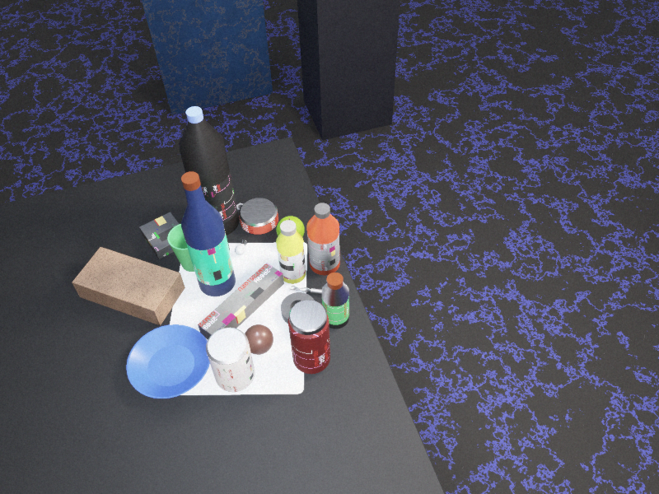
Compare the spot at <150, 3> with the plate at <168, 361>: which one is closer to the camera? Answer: The plate at <168, 361>.
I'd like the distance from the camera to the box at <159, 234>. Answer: 4.6 ft.
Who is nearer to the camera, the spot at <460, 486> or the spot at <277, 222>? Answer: The spot at <277, 222>.
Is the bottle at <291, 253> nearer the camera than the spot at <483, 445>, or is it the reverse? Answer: The bottle at <291, 253>.
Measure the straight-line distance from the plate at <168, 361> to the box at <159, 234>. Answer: 1.0 ft.
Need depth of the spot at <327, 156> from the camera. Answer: 8.4 ft.
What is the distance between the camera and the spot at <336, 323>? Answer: 4.1 ft.
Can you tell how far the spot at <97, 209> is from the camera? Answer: 4.9 ft.
